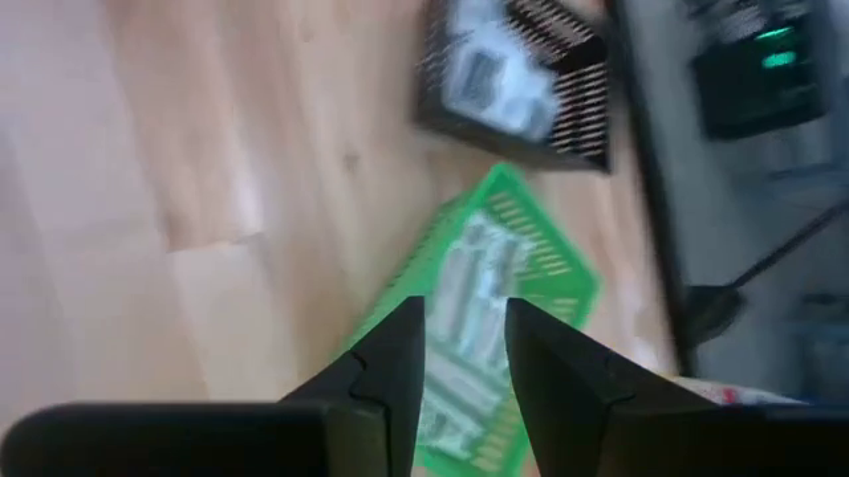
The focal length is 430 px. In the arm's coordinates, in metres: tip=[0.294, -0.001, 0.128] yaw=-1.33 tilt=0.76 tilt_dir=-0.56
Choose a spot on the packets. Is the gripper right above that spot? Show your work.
Packets: at (472, 286)
Going straight down, the gripper lands at: (297, 307)
Offset right in the image ≈ 0.095 m
Offset up in the image ≈ 0.012 m
Image right, in the arm's axes = (cos(yaw), sin(yaw)) = (cos(-1.33), sin(-1.33)) = (0.238, -0.971)
Image up, in the arm's axes = (-sin(yaw), cos(yaw)) = (0.971, 0.238)
Move = offset right * image right + offset up * image up = 0.095 * (0.238, -0.971) + 0.012 * (0.971, 0.238) = (0.034, -0.089) m
New position = tip + move = (0.294, -0.001) + (0.034, -0.089) = (0.328, -0.090) m
Distance to move = sqrt(0.034^2 + (-0.089)^2) = 0.095 m
Lined up (within 0.02 m)? 0.095 >= 0.02, so no
